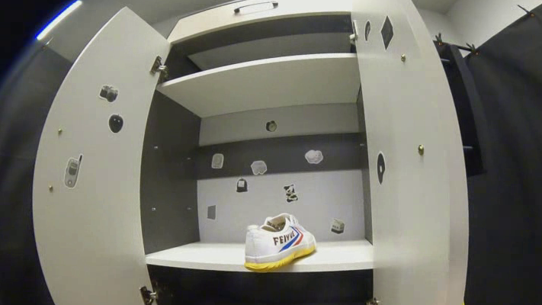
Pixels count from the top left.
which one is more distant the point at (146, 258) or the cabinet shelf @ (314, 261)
The point at (146, 258)
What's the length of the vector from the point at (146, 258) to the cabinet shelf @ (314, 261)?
36 cm
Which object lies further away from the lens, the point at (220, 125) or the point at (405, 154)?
The point at (220, 125)
